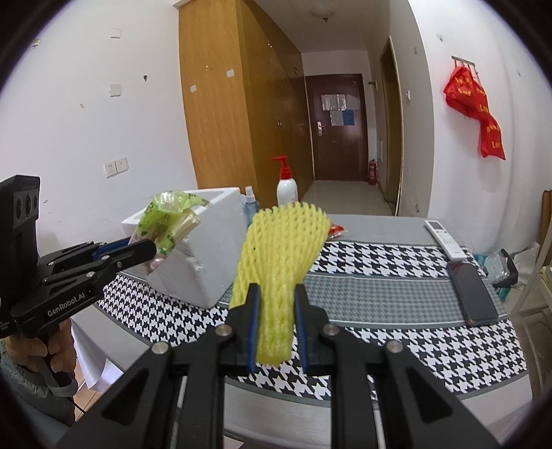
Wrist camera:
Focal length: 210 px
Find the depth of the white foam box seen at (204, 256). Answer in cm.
31.2 centimetres

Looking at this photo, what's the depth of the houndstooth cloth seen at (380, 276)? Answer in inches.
14.1 inches

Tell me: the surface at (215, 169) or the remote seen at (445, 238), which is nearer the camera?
the remote seen at (445, 238)

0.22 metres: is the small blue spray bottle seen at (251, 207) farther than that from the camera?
yes

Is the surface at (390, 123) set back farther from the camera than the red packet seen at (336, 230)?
yes

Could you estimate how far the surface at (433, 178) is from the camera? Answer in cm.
105.2 centimetres

